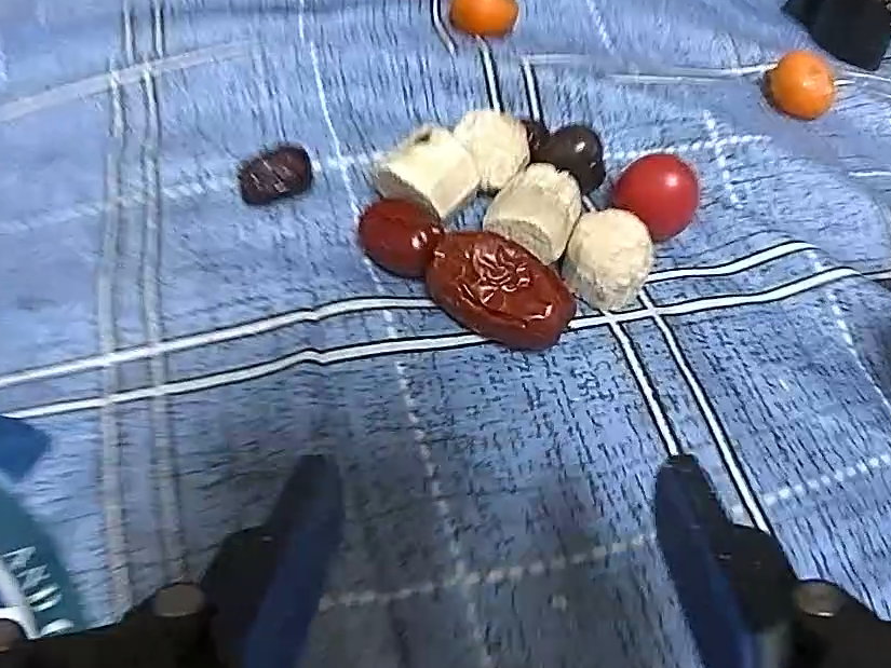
Exceeds 0.055 m in width: the large wrinkled dark-red date at (x=491, y=285)? no
I'd like to know which is nearer the camera: the round red tomato at (x=660, y=188) or the large wrinkled dark-red date at (x=491, y=285). the large wrinkled dark-red date
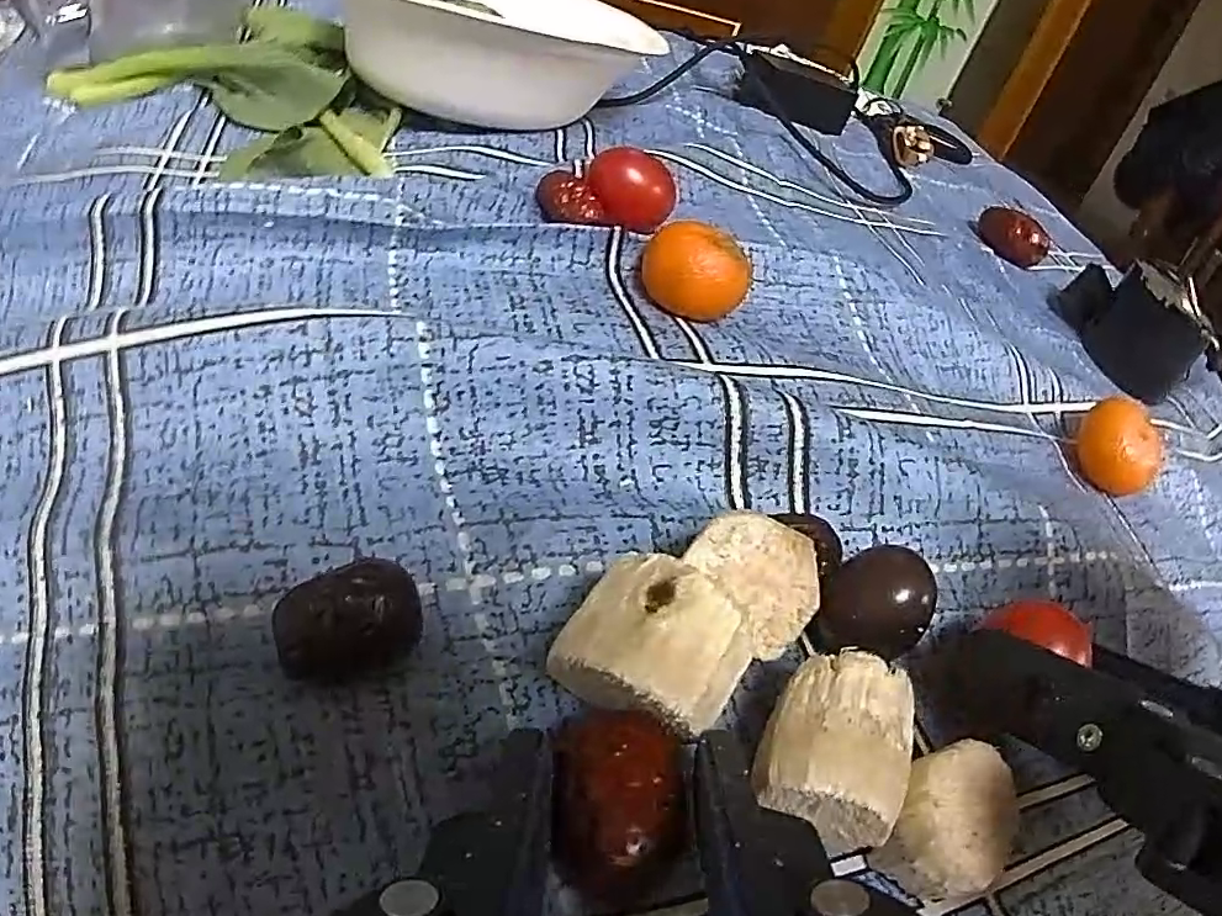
Exceeds 0.08 m in width: the orange fruit at (x=693, y=268)? no
